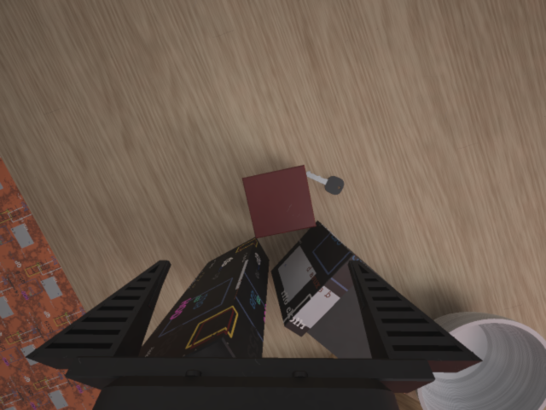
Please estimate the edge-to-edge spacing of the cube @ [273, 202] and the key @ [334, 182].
0.3 in.

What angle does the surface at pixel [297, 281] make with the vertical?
12°.

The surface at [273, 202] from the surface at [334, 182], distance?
3.9 in.

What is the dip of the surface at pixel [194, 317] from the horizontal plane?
90°.

